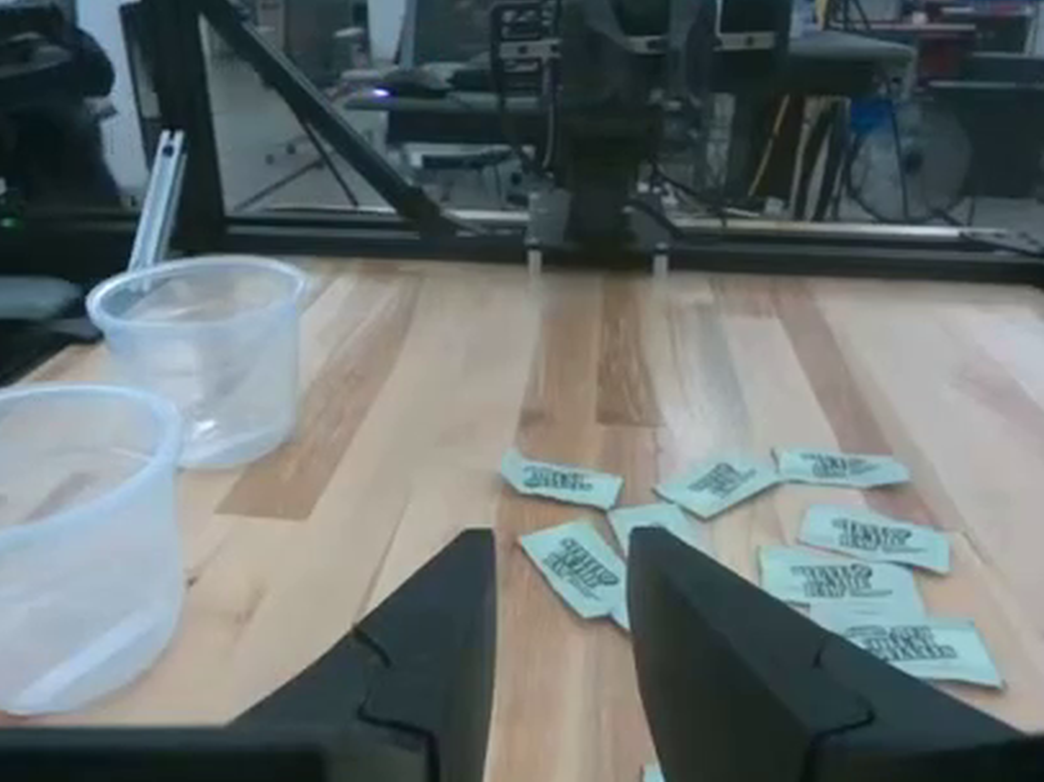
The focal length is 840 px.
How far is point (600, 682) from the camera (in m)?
0.300
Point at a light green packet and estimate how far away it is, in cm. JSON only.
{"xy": [587, 574], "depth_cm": 35.2}
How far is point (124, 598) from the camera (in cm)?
27.8
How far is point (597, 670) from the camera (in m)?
0.306
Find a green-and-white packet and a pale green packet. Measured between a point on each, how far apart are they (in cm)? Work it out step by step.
Green-and-white packet: at (729, 479), depth ≈ 41.8 cm
Pale green packet: at (551, 479), depth ≈ 41.9 cm
Gap across the image ≈ 8.9 cm
Depth gap = 41.9 - 41.8 = 0.1 cm
Distance = √(gap across the image² + depth gap²) = √(8.9² + 0.1²) = 8.9 cm
